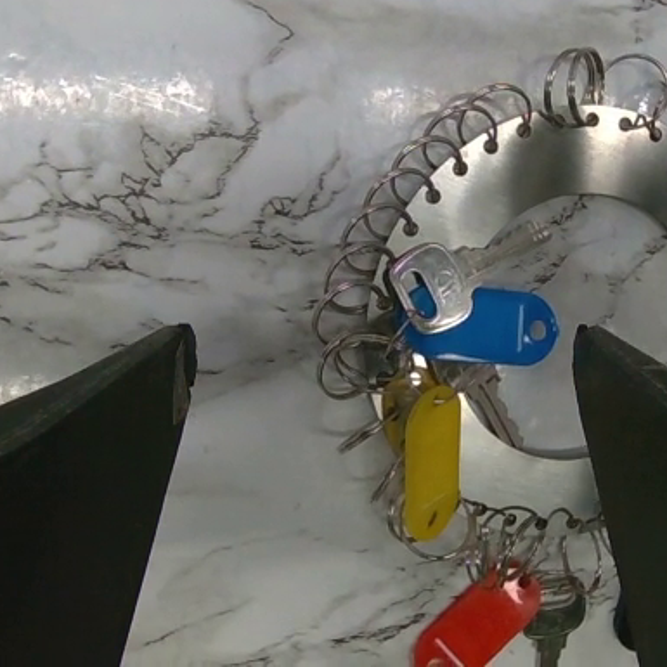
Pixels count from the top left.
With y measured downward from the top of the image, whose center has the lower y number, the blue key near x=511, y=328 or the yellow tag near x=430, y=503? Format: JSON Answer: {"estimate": "the blue key"}
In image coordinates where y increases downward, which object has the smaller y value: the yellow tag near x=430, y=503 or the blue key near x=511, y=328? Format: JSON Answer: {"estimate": "the blue key"}
